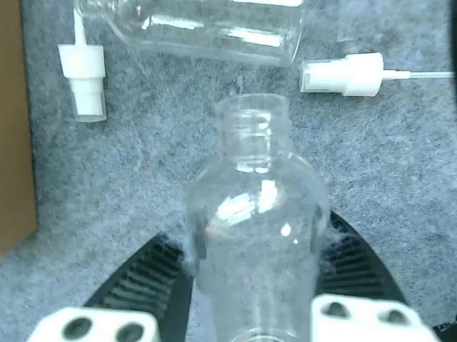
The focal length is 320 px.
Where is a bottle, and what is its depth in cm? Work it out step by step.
Location: (251, 31)
Edge pixels: (116, 33), (301, 33)
Span in pixels = 301 - 116 = 185 px
Physical span ≈ 10.2 cm
Distance = focal length · physical span / span in pixels = 320 · 10.2 / 185 = 17.6 cm
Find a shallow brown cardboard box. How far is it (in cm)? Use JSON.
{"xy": [18, 214], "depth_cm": 19.5}
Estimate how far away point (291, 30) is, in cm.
17.3
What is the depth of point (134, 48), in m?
0.182
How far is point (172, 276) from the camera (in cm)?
9.7
